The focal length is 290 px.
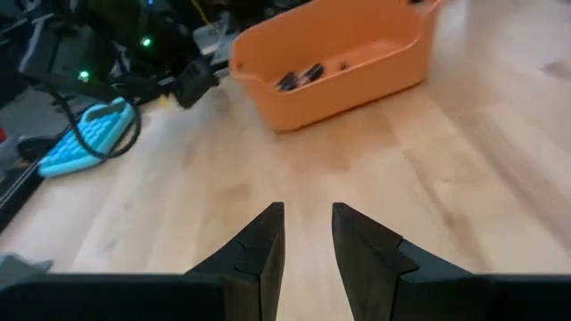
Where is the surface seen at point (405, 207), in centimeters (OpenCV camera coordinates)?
(8.2, 3.1, 20.2)

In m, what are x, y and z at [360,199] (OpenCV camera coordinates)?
(0.055, 0.027, 0.219)

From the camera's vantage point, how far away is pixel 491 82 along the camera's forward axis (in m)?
0.261

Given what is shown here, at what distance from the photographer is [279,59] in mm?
379

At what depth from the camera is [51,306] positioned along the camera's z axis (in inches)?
1.39

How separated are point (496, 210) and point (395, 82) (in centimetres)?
15.2

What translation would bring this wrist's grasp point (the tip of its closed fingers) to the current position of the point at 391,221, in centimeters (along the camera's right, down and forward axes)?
(6.1, 2.1, 8.8)

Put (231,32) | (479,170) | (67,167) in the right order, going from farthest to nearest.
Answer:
(231,32), (67,167), (479,170)

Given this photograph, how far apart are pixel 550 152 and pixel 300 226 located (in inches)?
7.07

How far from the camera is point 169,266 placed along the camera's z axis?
0.775ft

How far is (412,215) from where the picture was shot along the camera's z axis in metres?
0.196

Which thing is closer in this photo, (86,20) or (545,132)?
(545,132)

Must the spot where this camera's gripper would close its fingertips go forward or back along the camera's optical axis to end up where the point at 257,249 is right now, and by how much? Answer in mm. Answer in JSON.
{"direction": "back", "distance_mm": 42}

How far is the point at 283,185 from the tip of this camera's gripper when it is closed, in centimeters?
15.0

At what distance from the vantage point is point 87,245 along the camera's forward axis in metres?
0.290

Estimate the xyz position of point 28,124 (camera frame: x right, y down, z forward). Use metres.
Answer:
(-3.420, -0.518, 3.779)

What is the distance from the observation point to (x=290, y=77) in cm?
37.9

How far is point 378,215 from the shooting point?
0.673ft

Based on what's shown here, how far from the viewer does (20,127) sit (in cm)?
376.2

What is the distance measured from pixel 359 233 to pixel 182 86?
31.6 cm

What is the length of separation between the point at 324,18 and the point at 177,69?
0.195 m

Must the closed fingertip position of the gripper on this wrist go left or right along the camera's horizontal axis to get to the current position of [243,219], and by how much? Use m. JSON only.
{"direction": "left", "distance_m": 0.048}

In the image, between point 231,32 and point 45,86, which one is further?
point 231,32

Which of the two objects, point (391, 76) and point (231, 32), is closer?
point (391, 76)

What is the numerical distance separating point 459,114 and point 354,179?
0.109 metres

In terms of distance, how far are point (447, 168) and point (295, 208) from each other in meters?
0.119

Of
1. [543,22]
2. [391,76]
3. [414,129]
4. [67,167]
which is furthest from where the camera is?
[67,167]
